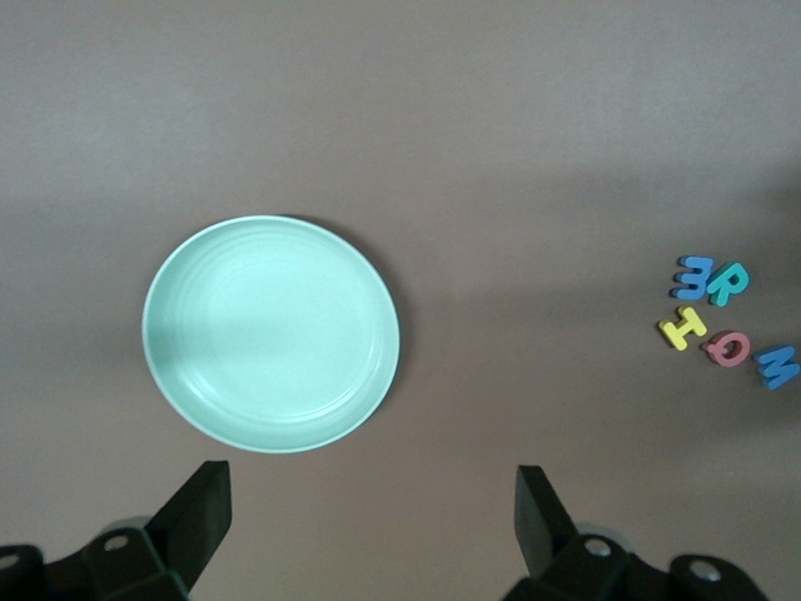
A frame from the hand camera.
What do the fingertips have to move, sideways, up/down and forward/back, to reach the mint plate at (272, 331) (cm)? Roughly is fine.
Left 10 centimeters, up 2 centimeters and forward 24 centimeters.
